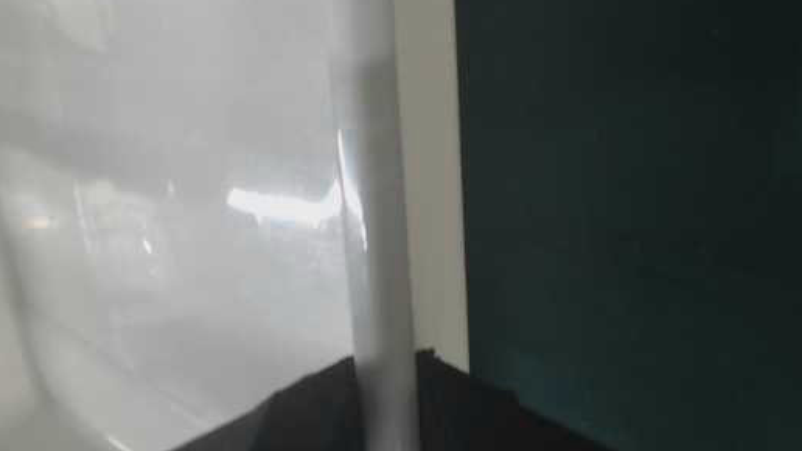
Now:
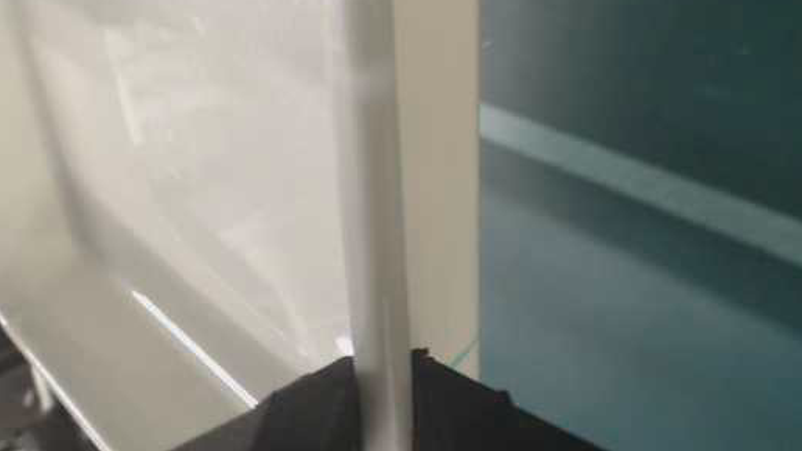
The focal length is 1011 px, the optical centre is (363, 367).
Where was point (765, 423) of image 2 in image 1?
out of view
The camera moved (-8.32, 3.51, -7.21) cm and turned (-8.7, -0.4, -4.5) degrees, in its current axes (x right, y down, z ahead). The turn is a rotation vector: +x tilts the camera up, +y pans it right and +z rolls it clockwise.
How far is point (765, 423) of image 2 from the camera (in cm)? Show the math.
Same point in image 1: out of view, so can't triangulate
Estimated depth ~ 29.5 cm
